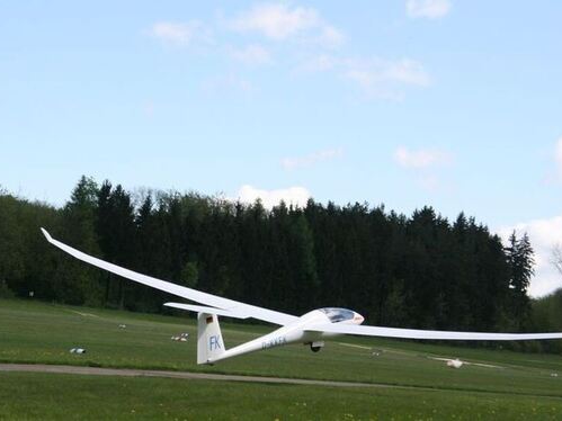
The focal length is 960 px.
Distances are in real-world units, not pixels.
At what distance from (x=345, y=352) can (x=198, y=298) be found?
92.9 ft

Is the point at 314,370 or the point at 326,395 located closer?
the point at 326,395

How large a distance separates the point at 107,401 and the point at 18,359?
775cm

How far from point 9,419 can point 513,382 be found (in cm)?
3181

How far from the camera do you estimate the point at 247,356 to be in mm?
41433

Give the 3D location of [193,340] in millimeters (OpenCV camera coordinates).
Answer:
(-4758, 7048, 51924)

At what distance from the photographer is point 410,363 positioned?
53.3 metres

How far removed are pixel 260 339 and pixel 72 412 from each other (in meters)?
10.2

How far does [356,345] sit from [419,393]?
46.5 meters

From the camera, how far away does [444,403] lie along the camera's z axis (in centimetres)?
2472

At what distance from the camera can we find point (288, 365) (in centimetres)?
3819

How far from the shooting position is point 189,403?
2120cm

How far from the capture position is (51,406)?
19.1m

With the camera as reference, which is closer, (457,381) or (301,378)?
(301,378)

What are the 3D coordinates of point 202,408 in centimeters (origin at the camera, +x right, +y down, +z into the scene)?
(-171, 428, 2074)

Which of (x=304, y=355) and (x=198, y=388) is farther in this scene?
(x=304, y=355)

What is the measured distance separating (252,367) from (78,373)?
10071mm

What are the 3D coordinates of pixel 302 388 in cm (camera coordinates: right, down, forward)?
(58, 487, 2617)

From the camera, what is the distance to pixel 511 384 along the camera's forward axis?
139 feet

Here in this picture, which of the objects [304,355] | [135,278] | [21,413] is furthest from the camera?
[304,355]

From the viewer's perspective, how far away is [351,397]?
24458mm

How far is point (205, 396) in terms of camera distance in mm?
22307

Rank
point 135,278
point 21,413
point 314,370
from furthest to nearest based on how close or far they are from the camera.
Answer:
point 314,370
point 135,278
point 21,413
